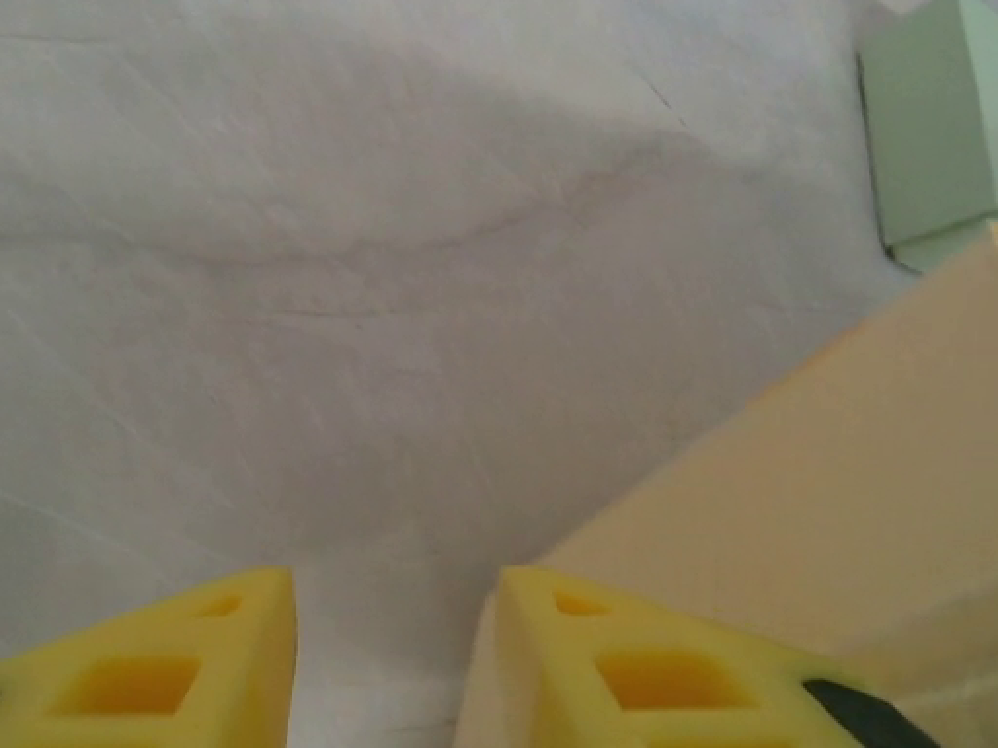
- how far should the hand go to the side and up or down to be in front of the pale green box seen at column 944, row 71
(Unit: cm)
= 21.3 right and 3.0 up
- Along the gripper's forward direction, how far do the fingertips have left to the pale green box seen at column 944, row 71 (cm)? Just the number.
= 23.5
